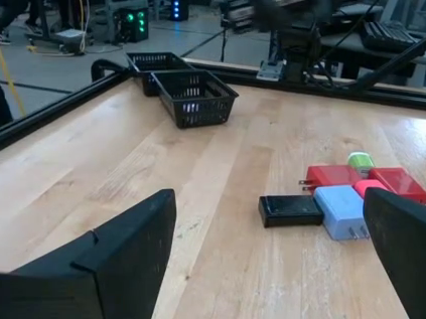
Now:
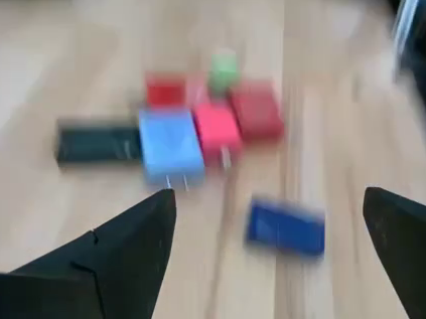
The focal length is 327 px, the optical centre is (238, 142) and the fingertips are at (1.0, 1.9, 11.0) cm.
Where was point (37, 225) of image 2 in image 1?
[263, 265]
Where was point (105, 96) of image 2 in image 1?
[276, 182]
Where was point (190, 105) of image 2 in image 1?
[348, 180]
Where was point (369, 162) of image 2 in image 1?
out of view
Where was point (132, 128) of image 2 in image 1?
[308, 196]
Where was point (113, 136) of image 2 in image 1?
[297, 202]
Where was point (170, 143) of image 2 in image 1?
[346, 203]
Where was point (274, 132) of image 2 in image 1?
[421, 197]
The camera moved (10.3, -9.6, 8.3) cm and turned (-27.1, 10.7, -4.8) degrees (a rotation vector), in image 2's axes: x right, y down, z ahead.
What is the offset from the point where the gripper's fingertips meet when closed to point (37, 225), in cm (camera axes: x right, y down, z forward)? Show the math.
Match in image 1: (263, 265)
Lens distortion: small
Without the rotation = (263, 265) rotated by (27.1, -10.7, 4.8) degrees = (198, 104)
Parallax in x = 198 − 37 = 161 px
Pixels from centre = 198 − 238 = -40 px
Depth = (focal length × move right − pixels from centre × move ahead) ÷ parallax = (327 × 10.3 − (-40) × 8.3) ÷ 161 = (3368.1 − (-332)) ÷ 161 = 3700.1 ÷ 161 = 23.0 cm
Right of the camera ≈ -14.3 cm
Down from the camera ≈ 6.0 cm
From the fingertips = (right, down, depth) − fingertips = (-14.3, 6.0, 23.0) − (1.0, 1.9, 11.0) = (-15.3, 4.1, 12.0) cm
If I closed now, would that point be between the fingertips? no
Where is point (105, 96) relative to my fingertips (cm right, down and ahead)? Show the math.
Match in image 1: (276, 182)
Lens distortion: small
Without the rotation = (276, 182) rotated by (27.1, -10.7, 4.8) degrees = (217, 23)
Parallax in x = 217 − 105 = 112 px
Pixels from centre = 217 − 238 = -21 px
Depth = (focal length × move right − pixels from centre × move ahead) ÷ parallax = (327 × 10.3 − (-21) × 8.3) ÷ 112 = (3368.1 − (-174.3)) ÷ 112 = 3542.4 ÷ 112 = 31.6 cm
Right of the camera = (x − centre x) × depth ÷ focal length = (105 − 238) × 31.6 ÷ 327 = -12.9 cm
Down from the camera = (y − centre y) × depth ÷ focal length = (96 − 142) × 31.6 ÷ 327 = -4.4 cm
From the fingertips = (right, down, depth) − fingertips = (-12.9, -4.4, 31.6) − (1.0, 1.9, 11.0) = (-13.9, -6.3, 20.6) cm
If I closed now, would that point be between the fingertips? no
